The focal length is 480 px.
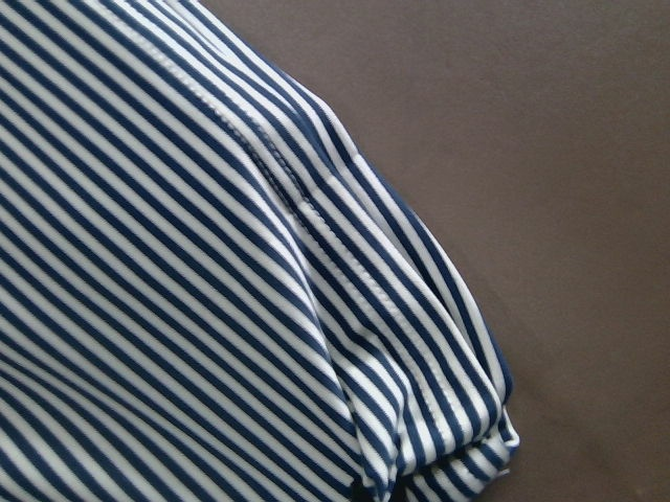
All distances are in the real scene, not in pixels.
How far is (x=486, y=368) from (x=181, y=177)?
0.369 feet

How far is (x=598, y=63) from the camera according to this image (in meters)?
0.168

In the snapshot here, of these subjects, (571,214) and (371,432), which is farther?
(571,214)

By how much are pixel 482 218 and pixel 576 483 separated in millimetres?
93

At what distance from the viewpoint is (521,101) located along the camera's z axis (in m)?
0.166

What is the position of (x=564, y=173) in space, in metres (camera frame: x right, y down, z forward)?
(0.078, -0.026, 0.165)

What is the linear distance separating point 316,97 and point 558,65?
0.278 feet

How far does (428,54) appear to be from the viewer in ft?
0.545

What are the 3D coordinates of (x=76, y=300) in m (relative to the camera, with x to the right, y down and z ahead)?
(-0.080, 0.016, 0.149)

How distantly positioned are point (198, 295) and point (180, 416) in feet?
0.128

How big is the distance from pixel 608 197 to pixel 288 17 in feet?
0.413

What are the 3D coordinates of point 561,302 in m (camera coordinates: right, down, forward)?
(0.076, 0.018, 0.163)

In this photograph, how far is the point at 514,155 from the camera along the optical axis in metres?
0.165

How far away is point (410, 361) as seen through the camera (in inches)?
5.97

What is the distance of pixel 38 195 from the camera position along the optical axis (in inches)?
5.86

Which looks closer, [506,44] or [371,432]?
[371,432]

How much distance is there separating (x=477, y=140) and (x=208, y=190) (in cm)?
9.1

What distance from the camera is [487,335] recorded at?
0.157 metres

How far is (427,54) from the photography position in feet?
0.545

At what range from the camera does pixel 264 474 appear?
150 mm
